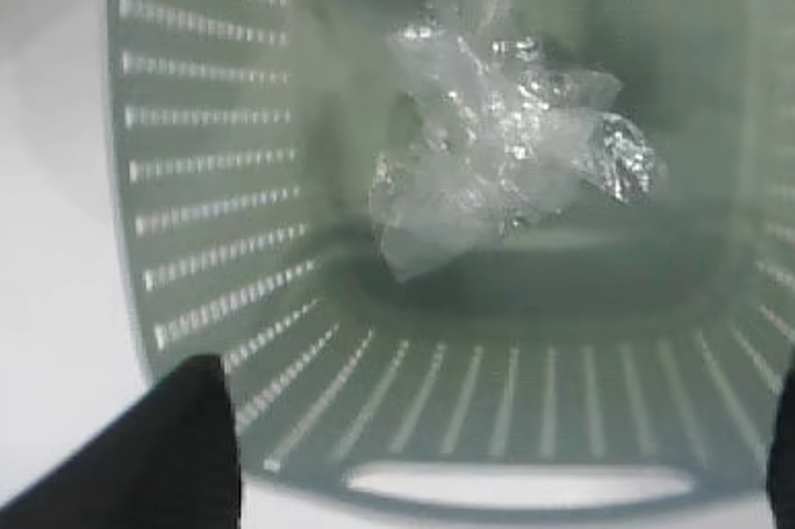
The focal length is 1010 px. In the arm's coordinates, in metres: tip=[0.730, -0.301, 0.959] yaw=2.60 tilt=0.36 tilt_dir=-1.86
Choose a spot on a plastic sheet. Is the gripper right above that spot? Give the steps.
Plastic sheet: at (495, 145)
Spot straight below the gripper: (541, 212)
Offset right in the image ≈ -0.013 m
Offset up in the image ≈ 0.019 m
Image right, in the arm's axes = (cos(yaw), sin(yaw)) = (cos(2.60), sin(2.60)) = (-0.857, 0.516)
Image up, in the arm's axes = (-sin(yaw), cos(yaw)) = (-0.516, -0.857)
Move = offset right × image right + offset up × image up = -0.013 × (-0.857, 0.516) + 0.019 × (-0.516, -0.857) = (0.001, -0.023) m
Target = tip + move = (0.730, -0.301) + (0.001, -0.023) = (0.731, -0.324) m
Distance to move = √(0.001² + (-0.023)²) = 0.023 m
Lined up (within 0.02 m)? 0.023 ≥ 0.02, so no
